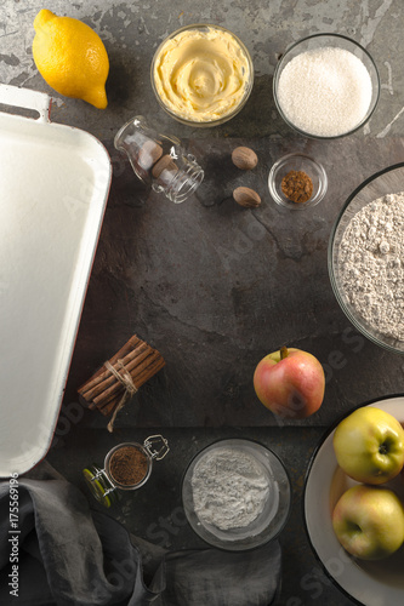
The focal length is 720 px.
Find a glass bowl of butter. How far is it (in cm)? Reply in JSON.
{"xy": [202, 75], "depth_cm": 66.1}
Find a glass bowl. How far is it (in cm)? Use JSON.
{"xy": [268, 512], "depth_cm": 62.4}
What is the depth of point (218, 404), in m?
0.660
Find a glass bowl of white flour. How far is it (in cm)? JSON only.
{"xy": [237, 495], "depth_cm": 62.0}
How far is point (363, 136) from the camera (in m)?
0.671
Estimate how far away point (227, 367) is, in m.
0.663
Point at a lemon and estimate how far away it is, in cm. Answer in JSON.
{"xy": [70, 57], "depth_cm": 63.2}
